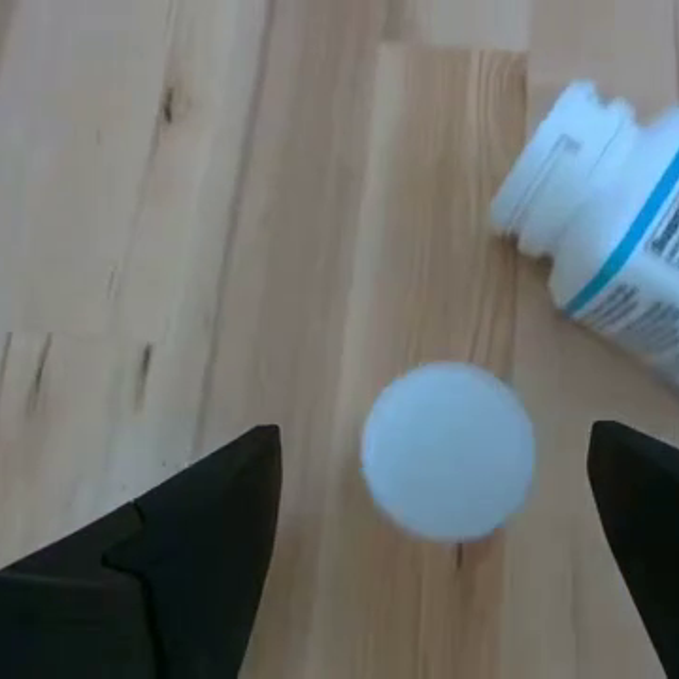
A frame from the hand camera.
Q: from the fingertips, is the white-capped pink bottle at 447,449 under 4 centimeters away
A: Yes
